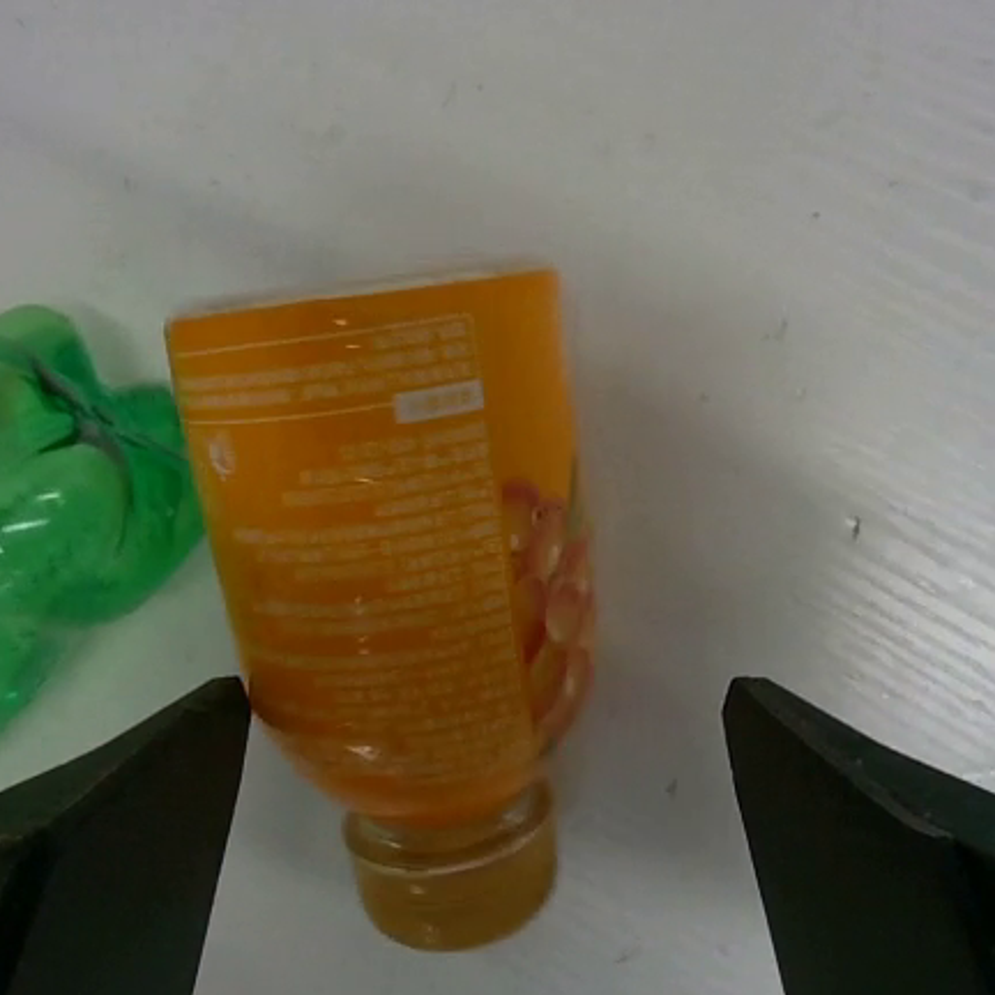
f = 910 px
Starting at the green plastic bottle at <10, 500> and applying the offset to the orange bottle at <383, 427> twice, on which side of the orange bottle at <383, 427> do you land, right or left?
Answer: Right.
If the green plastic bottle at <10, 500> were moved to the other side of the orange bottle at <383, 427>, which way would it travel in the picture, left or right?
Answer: Right.
